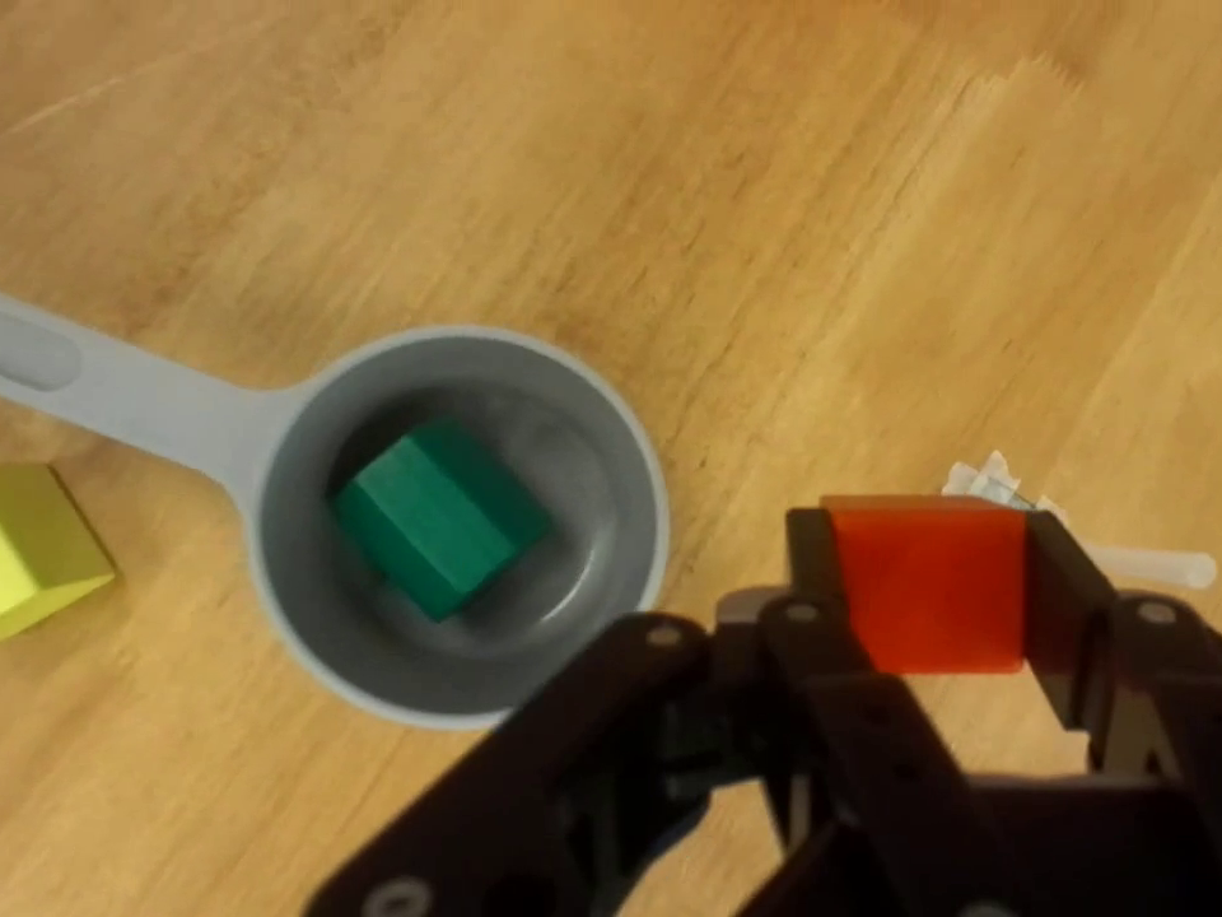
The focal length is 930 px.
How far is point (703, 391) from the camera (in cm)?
27.2
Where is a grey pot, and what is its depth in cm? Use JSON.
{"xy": [583, 422], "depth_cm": 23.9}
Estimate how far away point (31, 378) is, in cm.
18.8
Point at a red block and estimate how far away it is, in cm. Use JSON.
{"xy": [932, 591], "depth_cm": 16.1}
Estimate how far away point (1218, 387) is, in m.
0.306
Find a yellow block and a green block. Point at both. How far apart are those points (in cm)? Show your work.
Yellow block: at (9, 554), depth ≈ 20.8 cm
Green block: at (441, 516), depth ≈ 21.7 cm
Gap in the image plane ≈ 9.3 cm
Depth gap = 21.7 - 20.8 = 0.9 cm
Total distance = sqrt(gap in the image plane^2 + depth gap^2) = sqrt(9.3^2 + 0.9^2) = 9.3 cm
